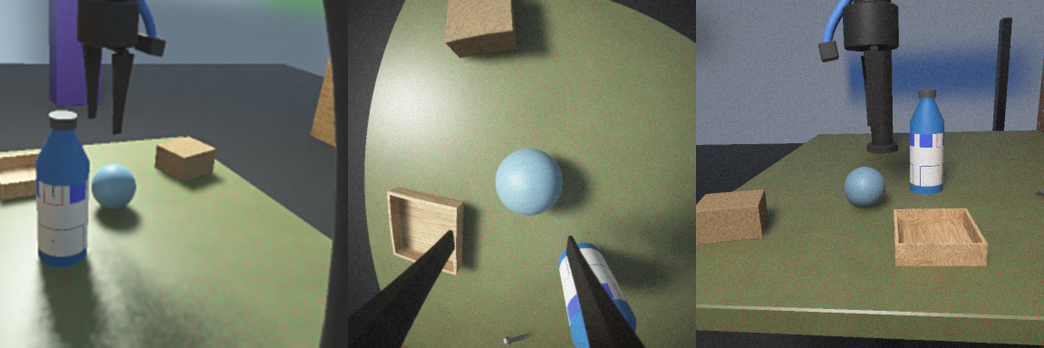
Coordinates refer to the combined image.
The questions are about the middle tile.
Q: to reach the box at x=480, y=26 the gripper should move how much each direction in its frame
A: left by 1.5 inches, up by 6.9 inches, forward by 3.3 inches
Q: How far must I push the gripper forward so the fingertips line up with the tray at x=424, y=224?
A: 5.0 inches
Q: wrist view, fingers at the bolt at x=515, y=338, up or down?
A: down
